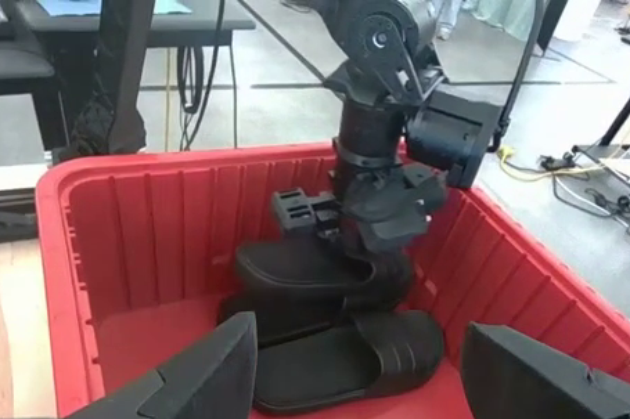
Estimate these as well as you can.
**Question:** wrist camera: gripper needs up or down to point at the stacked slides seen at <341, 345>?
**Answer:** Down.

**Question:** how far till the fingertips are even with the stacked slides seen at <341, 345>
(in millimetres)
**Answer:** Approximately 366 mm.

